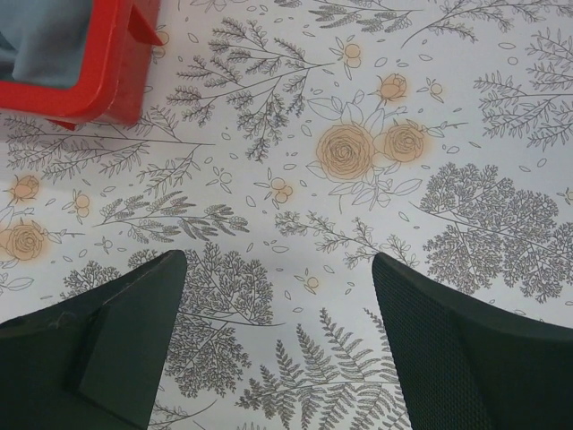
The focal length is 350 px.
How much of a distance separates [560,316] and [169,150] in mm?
289

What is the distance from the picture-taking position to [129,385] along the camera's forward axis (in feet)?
0.32

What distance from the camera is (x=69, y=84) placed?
22.4 cm

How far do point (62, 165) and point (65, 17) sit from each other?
0.323ft

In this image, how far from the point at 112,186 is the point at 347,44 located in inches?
7.69

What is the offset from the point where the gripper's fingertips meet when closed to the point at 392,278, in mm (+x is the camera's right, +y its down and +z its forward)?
(42, 3, -25)

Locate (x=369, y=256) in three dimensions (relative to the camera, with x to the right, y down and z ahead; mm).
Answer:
(61, 26, 239)

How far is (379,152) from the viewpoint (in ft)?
0.79

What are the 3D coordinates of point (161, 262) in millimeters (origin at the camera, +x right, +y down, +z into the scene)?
(-43, 16, 128)

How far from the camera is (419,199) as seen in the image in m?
0.24

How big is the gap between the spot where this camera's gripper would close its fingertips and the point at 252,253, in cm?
9.6

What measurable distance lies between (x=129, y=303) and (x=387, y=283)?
0.291 feet

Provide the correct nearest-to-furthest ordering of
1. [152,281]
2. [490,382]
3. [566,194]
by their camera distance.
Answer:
[490,382] < [152,281] < [566,194]

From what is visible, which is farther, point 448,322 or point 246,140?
point 246,140

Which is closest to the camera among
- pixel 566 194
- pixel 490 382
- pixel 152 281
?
pixel 490 382

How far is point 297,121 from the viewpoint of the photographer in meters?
0.24

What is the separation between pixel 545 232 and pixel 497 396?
219 millimetres

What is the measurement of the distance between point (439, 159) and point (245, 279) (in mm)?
156

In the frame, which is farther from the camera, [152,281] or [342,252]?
[342,252]

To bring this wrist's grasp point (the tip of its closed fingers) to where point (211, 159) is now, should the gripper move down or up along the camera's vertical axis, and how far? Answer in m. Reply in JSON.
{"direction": "up", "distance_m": 0.060}

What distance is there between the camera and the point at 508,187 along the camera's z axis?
0.772ft

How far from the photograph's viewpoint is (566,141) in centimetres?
23.4

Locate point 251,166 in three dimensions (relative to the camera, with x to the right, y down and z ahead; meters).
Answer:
(-0.020, -0.036, 0.246)

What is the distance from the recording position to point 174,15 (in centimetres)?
25.3

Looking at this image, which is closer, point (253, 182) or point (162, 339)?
point (162, 339)

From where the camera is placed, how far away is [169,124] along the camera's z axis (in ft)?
0.82

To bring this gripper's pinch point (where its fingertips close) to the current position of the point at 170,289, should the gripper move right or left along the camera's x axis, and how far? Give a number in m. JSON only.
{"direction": "left", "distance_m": 0.040}
